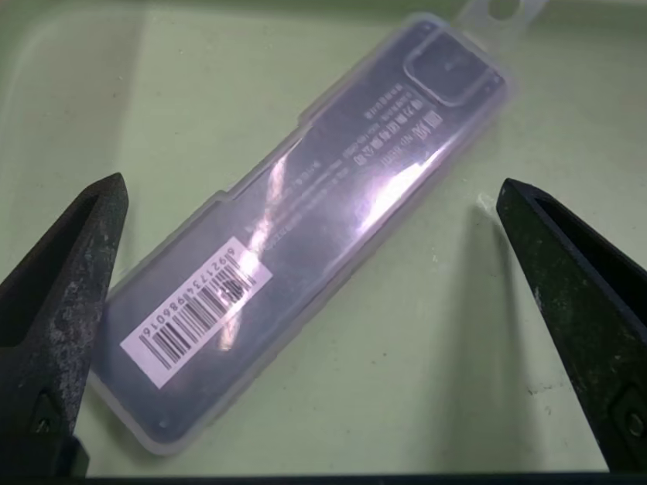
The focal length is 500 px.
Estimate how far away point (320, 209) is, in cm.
11.8
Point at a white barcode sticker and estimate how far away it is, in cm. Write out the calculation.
Pixel: (196, 313)
Edge pixels: (139, 366), (255, 255)
Span in pixels = √((255 - 139)² + (366 - 255)²) = 161 px
Actual span ≈ 3.4 cm
Distance from the camera = focal length × actual span / span in pixels = 500 × 3.4 / 161 = 10.6 cm
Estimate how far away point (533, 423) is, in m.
0.118
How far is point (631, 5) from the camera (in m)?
0.145
